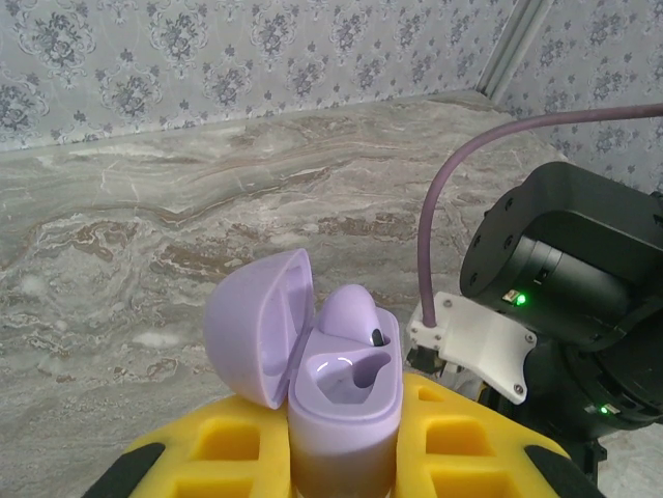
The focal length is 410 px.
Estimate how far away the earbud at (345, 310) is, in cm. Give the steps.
Real size ≈ 1.2 cm
Endpoints: (323, 304), (377, 319)
Size in the image = sqrt((377 - 323)^2 + (319 - 304)^2) = 56 px
Depth = focal length * real size / size in the image = 410 * 1.2 / 56 = 8.8 cm
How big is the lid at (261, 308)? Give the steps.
Real size ≈ 2.9 cm
Endpoints: (232, 388), (282, 253)
Size in the image = sqrt((282 - 232)^2 + (388 - 253)^2) = 144 px
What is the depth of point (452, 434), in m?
0.072
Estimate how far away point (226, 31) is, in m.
0.470
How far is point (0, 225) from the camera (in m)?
0.352
